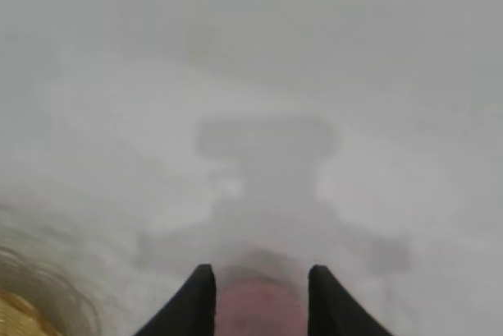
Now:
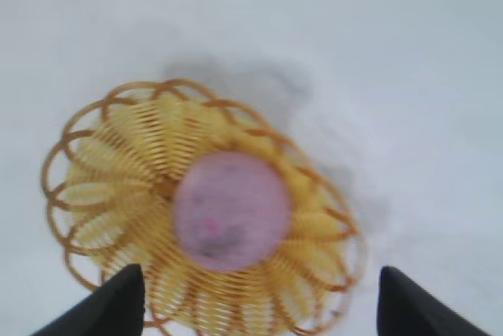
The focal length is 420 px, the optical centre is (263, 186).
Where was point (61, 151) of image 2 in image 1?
out of view
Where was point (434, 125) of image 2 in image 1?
[172, 185]
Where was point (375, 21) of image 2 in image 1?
[82, 118]
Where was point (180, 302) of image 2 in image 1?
out of view
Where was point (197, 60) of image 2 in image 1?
out of view
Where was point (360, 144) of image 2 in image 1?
[113, 226]
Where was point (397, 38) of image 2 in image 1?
[107, 124]
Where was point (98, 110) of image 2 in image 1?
out of view
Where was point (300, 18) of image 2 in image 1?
[17, 140]
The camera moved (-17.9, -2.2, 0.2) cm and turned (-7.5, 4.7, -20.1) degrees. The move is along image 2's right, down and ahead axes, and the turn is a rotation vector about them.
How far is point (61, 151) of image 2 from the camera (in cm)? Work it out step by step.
Same point in image 1: out of view, so can't triangulate
Depth ≈ 26.5 cm
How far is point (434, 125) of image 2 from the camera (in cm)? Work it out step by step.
Same point in image 1: (172, 185)
Lens distortion: small
With the camera's turn undone = (172, 185) rotated by (7.5, -4.7, 20.1) degrees = (150, 92)
Parallax in x = 150 - 434 = -284 px
Pixels from centre = 150 - 263 = -113 px
Depth = (focal length * move right - pixels from centre * move ahead) / parallax = (420 * (-17.9) - (-113) * 0.2) / (-284) = (-7518 - (-22.6)) / (-284) = -7495.4 / (-284) = 26.4 cm
